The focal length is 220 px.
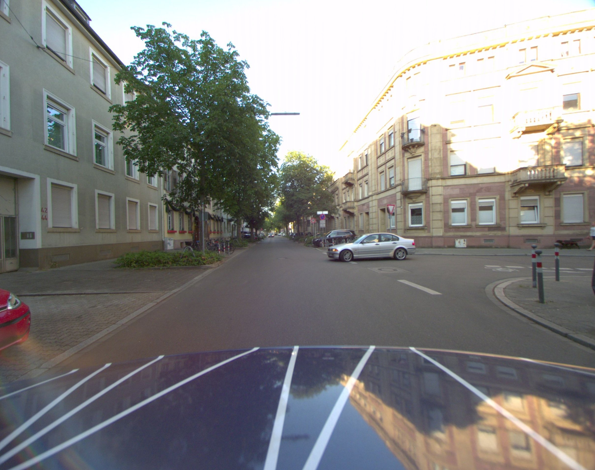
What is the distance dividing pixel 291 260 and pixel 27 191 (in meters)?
11.7

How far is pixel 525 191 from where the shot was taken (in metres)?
14.9

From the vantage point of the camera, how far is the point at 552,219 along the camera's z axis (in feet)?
47.7

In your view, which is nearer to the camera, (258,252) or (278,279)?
(278,279)

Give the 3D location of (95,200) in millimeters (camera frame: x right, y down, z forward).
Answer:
(-10754, -1839, 11963)

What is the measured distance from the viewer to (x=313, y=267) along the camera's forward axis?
405 inches

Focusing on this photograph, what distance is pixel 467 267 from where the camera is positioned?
378 inches

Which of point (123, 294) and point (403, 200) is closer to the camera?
point (123, 294)

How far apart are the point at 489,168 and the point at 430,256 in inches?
311

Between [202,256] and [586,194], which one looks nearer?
[202,256]

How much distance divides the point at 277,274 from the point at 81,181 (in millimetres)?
10960

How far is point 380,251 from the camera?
10959mm

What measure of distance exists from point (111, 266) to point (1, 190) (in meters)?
4.62

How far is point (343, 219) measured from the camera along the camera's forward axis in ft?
111

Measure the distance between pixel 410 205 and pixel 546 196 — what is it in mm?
7854

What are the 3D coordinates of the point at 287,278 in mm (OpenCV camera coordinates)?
(-331, 1539, 7940)

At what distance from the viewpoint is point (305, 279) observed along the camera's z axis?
7772 mm

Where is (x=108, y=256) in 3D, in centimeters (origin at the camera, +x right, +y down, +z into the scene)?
(-1070, 120, 1272)

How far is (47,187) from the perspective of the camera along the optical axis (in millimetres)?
9354

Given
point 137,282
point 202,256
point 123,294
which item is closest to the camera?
point 123,294

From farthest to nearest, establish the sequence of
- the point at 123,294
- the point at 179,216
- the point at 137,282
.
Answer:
the point at 179,216, the point at 137,282, the point at 123,294

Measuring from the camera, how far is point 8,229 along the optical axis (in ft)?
28.7

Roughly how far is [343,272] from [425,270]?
3.23 metres
